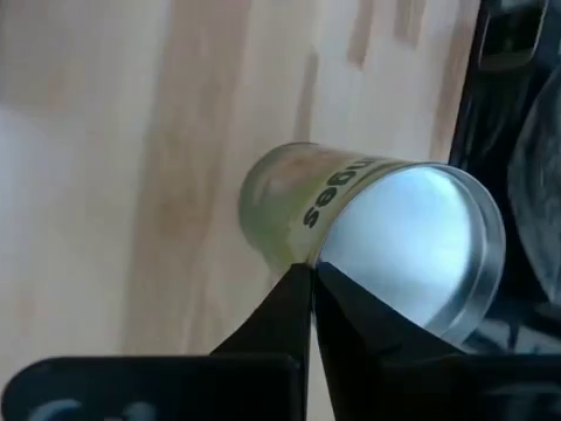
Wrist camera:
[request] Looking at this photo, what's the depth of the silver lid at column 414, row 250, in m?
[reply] about 0.135 metres
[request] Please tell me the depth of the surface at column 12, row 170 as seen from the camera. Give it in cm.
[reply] about 19.5 centimetres
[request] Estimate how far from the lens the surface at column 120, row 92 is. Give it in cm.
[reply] about 21.6 centimetres
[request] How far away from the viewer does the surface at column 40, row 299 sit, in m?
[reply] about 0.204 metres
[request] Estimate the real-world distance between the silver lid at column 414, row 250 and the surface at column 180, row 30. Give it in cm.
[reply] about 18.5 centimetres
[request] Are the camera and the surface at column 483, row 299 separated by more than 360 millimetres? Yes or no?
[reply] no
